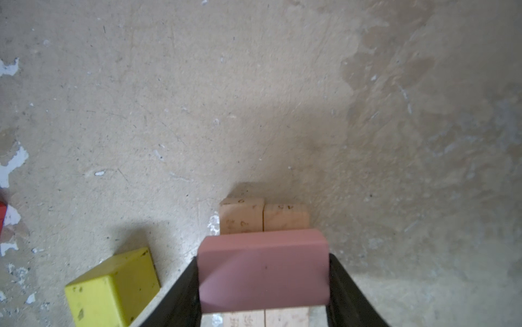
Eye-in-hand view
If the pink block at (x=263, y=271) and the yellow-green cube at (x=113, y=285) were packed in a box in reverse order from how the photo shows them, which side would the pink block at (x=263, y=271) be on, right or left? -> left
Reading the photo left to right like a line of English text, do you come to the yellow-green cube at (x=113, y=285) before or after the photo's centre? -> before
